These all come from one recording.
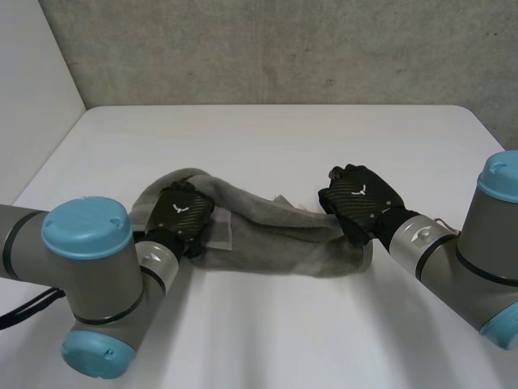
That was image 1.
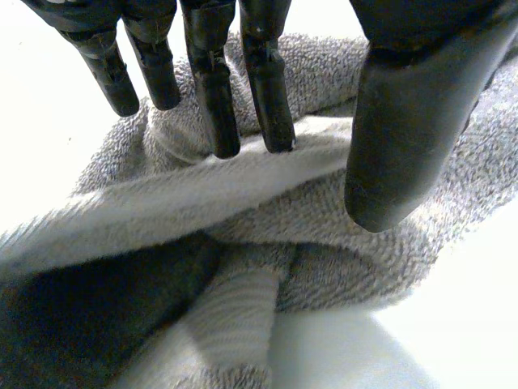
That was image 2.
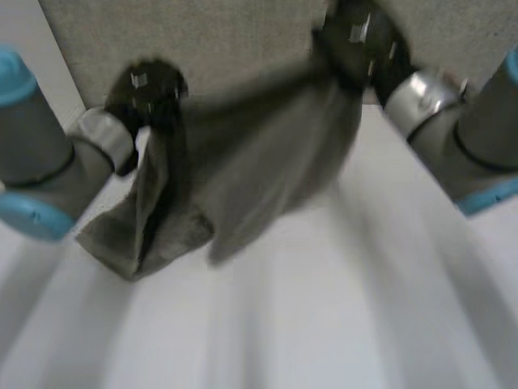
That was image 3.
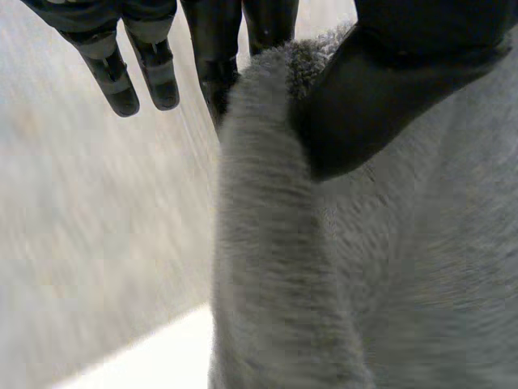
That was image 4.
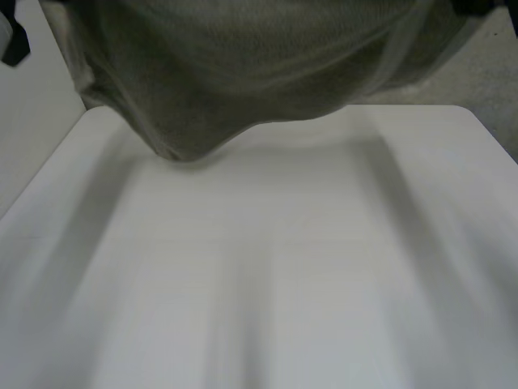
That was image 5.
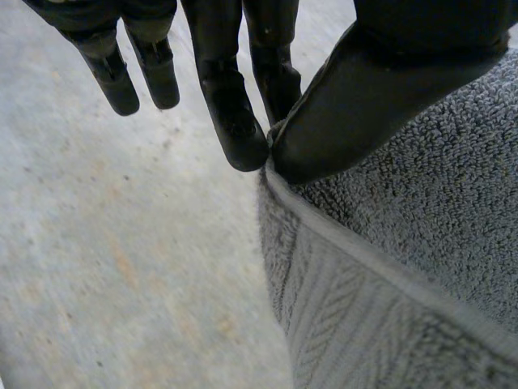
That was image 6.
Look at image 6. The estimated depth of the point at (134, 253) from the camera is 569 millimeters.
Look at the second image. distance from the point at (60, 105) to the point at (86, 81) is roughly 65 millimeters
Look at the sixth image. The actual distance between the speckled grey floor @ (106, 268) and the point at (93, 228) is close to 79 millimeters.
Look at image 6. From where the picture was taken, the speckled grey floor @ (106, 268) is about 555 millimeters away.
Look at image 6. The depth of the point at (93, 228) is 578 millimeters.
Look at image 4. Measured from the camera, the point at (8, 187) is 475 millimeters away.
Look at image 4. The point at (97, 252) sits 525 millimeters from the camera.
